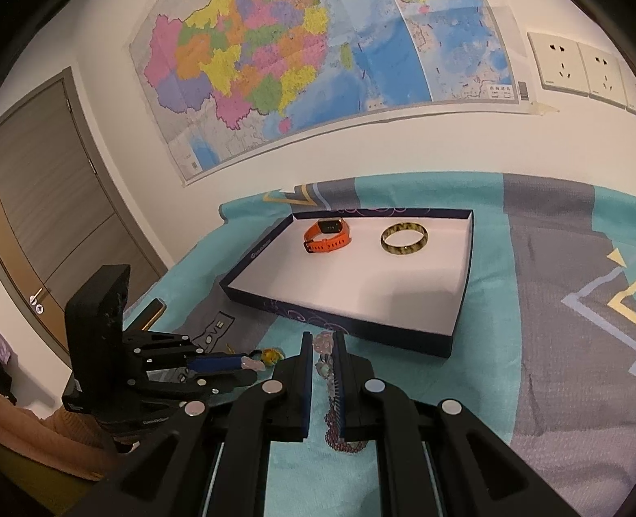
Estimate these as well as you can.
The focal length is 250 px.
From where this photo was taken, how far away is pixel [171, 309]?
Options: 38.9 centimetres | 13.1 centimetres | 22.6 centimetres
38.9 centimetres
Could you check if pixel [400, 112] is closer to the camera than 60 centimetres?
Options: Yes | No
Yes
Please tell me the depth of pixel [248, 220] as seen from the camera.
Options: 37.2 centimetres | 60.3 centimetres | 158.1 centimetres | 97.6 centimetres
60.3 centimetres
